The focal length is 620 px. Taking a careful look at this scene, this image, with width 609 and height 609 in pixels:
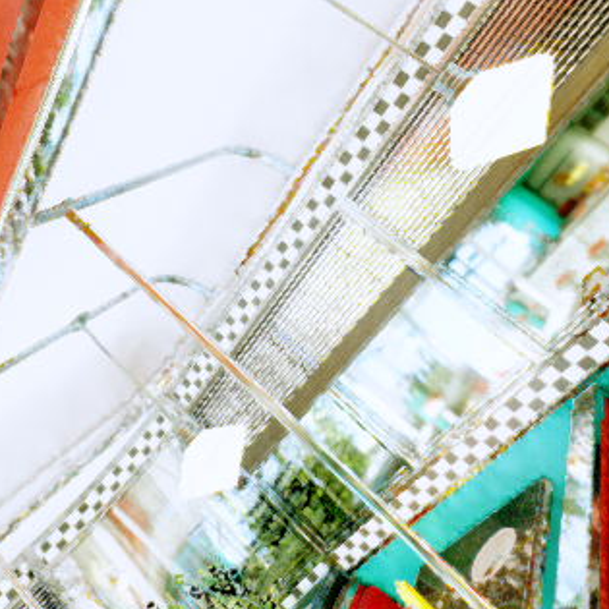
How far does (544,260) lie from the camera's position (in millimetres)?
3147

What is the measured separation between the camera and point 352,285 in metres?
3.53

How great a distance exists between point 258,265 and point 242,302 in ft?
1.10

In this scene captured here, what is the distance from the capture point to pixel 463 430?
3.64 m

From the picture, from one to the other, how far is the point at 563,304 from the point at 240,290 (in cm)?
170

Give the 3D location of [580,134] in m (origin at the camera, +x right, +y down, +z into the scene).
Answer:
(1.19, -0.77, 2.85)

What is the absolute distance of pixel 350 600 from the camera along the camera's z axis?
423cm

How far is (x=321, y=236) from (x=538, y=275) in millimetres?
1068

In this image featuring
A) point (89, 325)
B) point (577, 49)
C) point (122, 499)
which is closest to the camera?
point (577, 49)

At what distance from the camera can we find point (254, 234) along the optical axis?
354 cm

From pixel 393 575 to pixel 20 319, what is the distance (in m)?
2.84

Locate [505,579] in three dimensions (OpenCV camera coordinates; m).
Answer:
(0.82, 1.13, 3.15)

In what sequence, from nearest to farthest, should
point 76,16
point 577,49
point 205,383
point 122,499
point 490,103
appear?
point 76,16 < point 490,103 < point 577,49 < point 205,383 < point 122,499

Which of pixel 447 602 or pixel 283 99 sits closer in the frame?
pixel 283 99

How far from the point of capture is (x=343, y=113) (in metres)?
3.04

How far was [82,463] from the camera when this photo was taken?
11.8 ft

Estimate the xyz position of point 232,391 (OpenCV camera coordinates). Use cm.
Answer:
(-50, 54, 421)

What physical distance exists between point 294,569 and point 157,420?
4.32ft

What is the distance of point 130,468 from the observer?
464 centimetres

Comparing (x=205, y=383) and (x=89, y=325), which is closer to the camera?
(x=89, y=325)

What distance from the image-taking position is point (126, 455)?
465cm

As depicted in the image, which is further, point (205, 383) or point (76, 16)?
point (205, 383)

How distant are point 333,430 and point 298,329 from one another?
66cm
